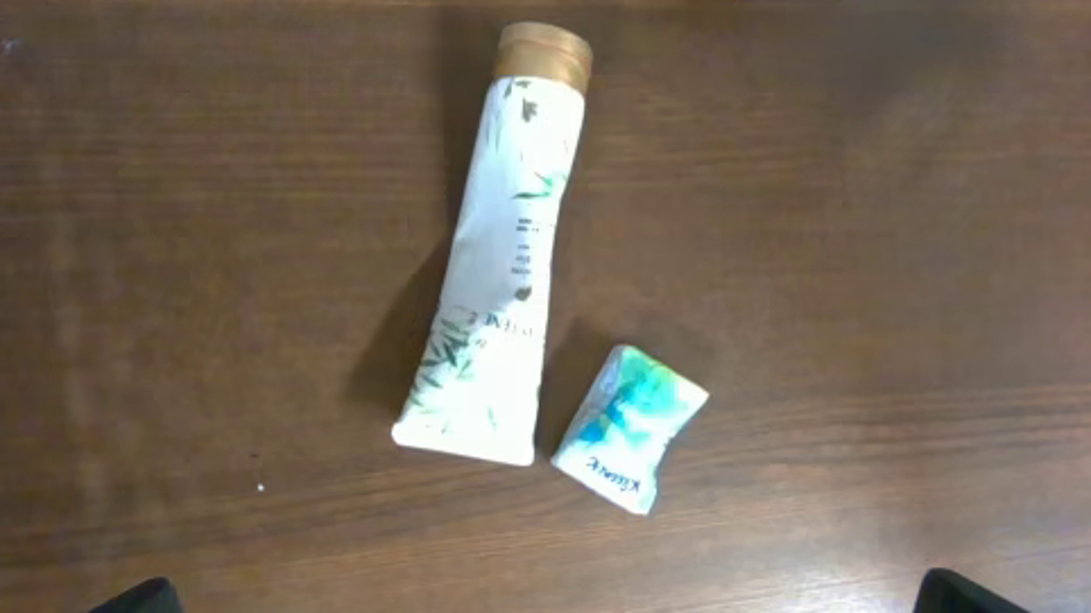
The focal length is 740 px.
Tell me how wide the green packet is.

~1.9 inches

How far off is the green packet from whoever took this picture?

~14.3 inches

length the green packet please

~2.8 inches

